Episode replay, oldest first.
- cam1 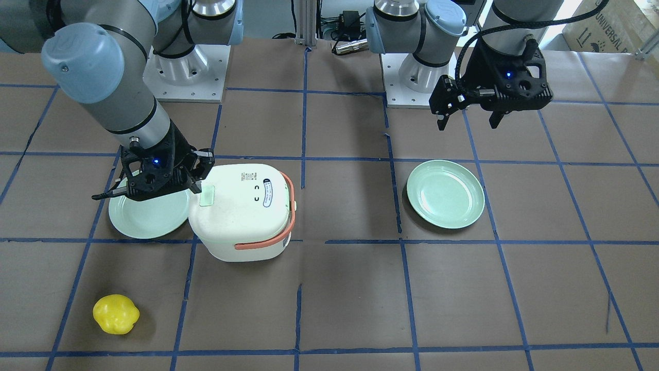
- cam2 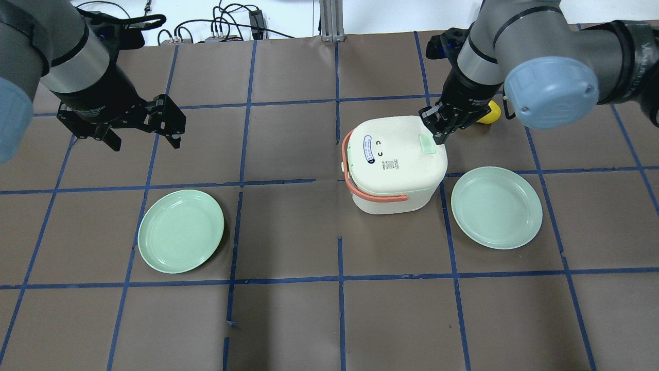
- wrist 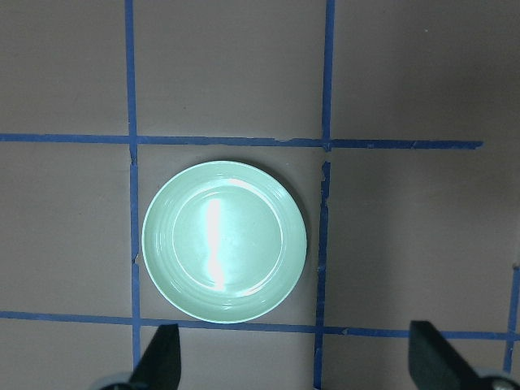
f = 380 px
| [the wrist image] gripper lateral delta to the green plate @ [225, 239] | Left by 0.06 m |
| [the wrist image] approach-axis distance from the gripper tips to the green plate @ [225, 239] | 0.32 m |
